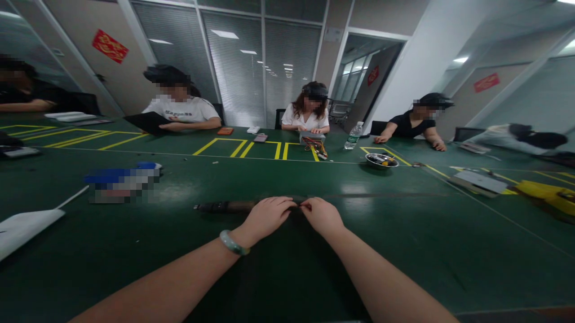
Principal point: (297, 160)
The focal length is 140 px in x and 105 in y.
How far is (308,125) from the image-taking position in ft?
4.035

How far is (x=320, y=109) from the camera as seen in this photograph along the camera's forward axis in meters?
1.133

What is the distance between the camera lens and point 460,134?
1.937 metres

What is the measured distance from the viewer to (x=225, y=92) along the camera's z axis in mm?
2595

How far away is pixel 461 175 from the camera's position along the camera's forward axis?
65.9 centimetres

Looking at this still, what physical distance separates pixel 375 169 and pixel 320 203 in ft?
1.659

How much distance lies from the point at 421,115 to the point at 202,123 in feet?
5.918

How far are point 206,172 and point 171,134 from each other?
645 mm

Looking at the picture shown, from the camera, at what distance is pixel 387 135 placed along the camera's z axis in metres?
1.125

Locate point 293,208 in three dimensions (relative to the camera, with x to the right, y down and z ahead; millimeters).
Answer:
(-12, 183, 399)

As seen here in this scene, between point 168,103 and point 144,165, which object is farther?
point 168,103

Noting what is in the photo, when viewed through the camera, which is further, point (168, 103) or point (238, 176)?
point (168, 103)

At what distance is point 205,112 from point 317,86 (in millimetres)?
874

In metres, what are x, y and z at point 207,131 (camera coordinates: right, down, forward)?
(-0.703, -0.297, 1.081)

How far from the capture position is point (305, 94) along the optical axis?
1024 millimetres

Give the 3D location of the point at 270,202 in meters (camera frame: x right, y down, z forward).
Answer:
(-0.069, 0.144, 0.361)

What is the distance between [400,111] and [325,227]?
2.916 metres

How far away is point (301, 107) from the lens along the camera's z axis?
1110 mm

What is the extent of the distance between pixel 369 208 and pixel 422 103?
1359 millimetres

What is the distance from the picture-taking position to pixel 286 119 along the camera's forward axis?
3.998 feet
